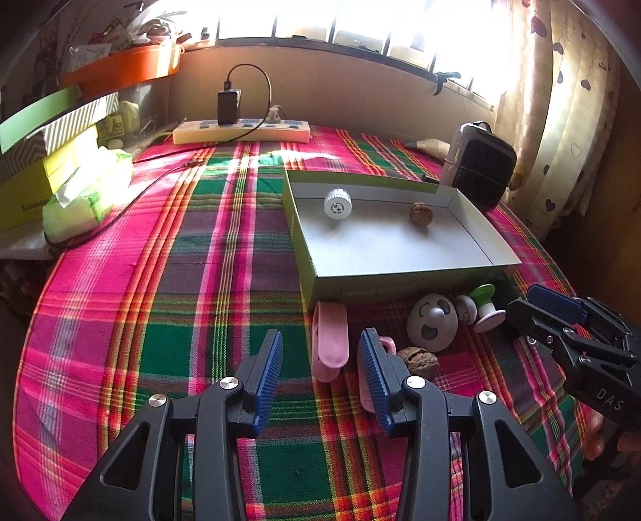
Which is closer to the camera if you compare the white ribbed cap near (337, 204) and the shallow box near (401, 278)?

The shallow box sits closer.

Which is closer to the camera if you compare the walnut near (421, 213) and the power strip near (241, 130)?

The walnut sits closer.

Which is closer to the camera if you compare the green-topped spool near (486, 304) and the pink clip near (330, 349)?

The pink clip sits closer.

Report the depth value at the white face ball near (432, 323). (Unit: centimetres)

Close to 15.7 centimetres.

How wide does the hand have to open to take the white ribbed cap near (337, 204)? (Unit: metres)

Looks like 0.027 metres.

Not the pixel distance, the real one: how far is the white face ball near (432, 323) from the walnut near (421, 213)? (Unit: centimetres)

Close to 14.4 centimetres.

